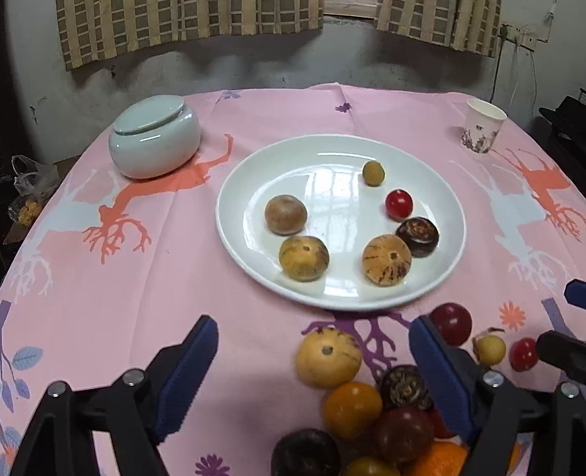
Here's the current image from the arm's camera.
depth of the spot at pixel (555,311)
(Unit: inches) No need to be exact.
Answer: 9
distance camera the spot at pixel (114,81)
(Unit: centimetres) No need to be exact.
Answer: 85
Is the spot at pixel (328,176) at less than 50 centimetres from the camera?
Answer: yes
